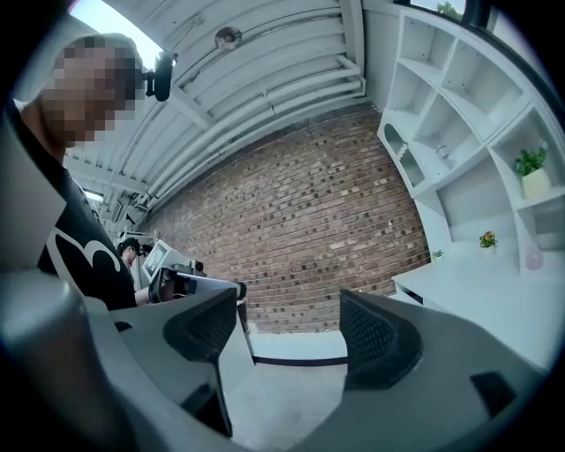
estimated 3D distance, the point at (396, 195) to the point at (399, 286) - 73.4 cm
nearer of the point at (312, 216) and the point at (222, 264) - the point at (312, 216)
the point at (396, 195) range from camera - 92.4 cm
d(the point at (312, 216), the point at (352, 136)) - 93.8 cm
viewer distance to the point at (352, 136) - 111.5 cm
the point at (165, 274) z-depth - 15.6 cm
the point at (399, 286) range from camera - 72.4 cm
